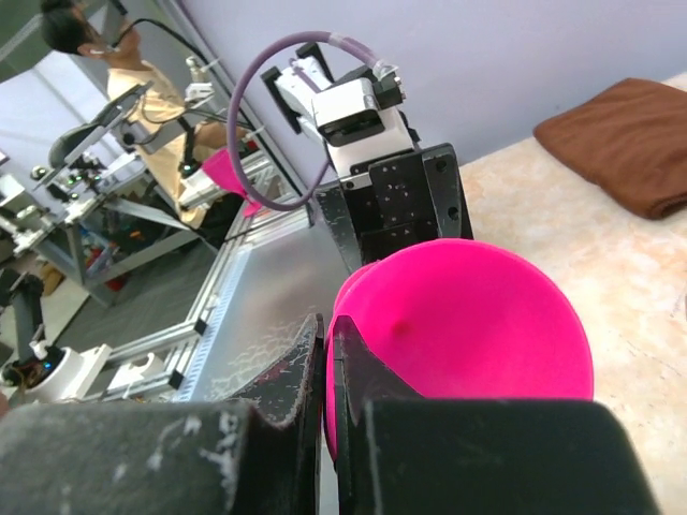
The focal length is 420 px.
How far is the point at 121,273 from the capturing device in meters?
3.550

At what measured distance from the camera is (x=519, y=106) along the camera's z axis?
0.733 meters

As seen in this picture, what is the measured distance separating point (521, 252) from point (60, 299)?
4904 mm

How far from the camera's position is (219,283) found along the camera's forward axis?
3.062ft

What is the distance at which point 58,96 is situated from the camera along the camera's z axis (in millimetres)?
3523

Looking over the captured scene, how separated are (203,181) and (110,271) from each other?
2639mm

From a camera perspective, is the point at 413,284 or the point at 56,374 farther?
the point at 56,374

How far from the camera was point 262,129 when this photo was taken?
811 mm

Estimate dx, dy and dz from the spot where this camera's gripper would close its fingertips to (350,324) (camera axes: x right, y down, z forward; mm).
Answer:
(6, -1, -25)

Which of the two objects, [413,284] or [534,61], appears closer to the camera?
[413,284]

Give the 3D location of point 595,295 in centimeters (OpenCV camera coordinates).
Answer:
(27.0, 3.7, 44.6)

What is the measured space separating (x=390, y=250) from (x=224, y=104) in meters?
0.600

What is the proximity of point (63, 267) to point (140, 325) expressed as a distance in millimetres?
924

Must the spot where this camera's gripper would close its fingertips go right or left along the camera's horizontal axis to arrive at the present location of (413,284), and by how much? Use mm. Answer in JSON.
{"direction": "right", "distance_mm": 30}

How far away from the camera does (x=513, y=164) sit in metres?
0.686

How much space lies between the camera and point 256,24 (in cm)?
70.1

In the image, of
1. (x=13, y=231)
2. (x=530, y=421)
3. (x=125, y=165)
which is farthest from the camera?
(x=125, y=165)

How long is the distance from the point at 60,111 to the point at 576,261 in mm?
4213

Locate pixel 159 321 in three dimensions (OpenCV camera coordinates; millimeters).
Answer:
(-1266, 415, 2882)

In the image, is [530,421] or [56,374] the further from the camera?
[56,374]

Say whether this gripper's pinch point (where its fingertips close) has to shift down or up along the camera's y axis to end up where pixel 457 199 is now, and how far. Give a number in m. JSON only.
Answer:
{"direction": "up", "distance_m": 0.062}

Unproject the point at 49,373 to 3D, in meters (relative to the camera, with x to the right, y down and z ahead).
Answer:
(-0.581, 0.224, 0.823)

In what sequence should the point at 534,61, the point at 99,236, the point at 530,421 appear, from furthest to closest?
the point at 99,236 > the point at 534,61 > the point at 530,421

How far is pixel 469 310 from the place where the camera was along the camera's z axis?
15.5 centimetres

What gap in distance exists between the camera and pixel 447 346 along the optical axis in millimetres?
159

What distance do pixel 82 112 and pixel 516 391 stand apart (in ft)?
14.369

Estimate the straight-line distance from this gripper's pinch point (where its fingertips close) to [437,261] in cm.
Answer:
4.2
